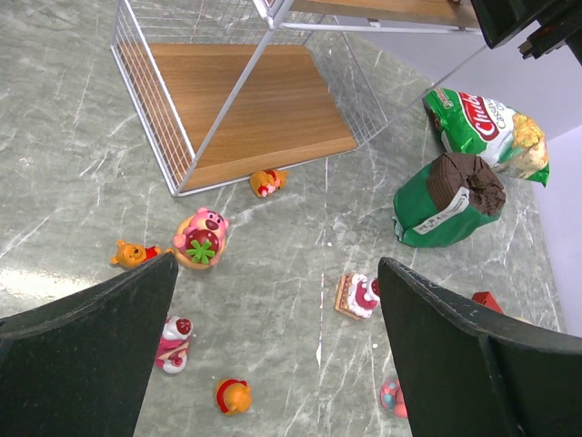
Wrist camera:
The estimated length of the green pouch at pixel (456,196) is 166 mm.
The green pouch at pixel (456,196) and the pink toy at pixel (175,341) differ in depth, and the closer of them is the pink toy.
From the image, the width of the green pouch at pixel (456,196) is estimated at 117 mm.
